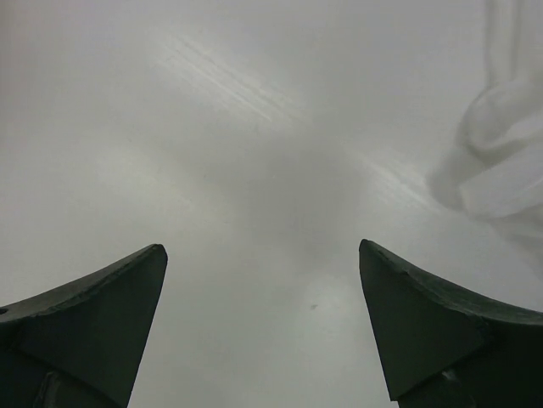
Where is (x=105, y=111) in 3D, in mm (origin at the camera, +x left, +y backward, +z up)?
(173, -343, 97)

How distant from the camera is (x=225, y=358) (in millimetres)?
354

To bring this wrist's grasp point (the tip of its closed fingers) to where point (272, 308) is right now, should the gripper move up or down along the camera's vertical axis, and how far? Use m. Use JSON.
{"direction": "down", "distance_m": 0.084}

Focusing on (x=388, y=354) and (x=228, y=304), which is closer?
(x=388, y=354)

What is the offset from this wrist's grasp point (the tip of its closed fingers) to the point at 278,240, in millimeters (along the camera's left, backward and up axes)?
(-11, -179, -14)

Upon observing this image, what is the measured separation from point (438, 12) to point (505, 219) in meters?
0.19

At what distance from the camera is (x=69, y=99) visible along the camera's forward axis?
349mm

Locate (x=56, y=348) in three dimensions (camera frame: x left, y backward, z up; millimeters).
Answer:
(49, -74, -32)

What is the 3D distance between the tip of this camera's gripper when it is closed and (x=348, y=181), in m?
0.18

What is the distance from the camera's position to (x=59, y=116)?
0.35 meters

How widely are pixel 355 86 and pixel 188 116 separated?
0.527ft

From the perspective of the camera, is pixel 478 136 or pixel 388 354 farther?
pixel 478 136

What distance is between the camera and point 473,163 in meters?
0.29

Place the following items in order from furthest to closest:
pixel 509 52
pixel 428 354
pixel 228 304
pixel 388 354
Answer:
pixel 228 304
pixel 509 52
pixel 388 354
pixel 428 354

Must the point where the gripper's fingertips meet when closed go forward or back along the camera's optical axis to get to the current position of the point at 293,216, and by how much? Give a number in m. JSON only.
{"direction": "forward", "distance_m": 0.173}

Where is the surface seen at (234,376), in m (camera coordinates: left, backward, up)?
(0.041, -0.355, -0.181)

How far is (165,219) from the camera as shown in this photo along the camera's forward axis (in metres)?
0.34

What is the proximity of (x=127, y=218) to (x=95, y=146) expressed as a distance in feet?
0.27

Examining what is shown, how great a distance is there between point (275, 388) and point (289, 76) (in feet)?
1.02

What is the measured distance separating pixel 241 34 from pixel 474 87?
211 millimetres

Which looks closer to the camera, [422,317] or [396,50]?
[422,317]

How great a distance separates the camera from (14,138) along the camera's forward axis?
366 mm

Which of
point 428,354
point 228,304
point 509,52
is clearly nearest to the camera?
point 428,354

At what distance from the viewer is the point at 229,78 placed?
1.040ft

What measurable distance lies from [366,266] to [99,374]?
0.327 ft

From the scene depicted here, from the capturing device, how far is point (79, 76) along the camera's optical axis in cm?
34.3

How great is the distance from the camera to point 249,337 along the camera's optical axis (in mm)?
347
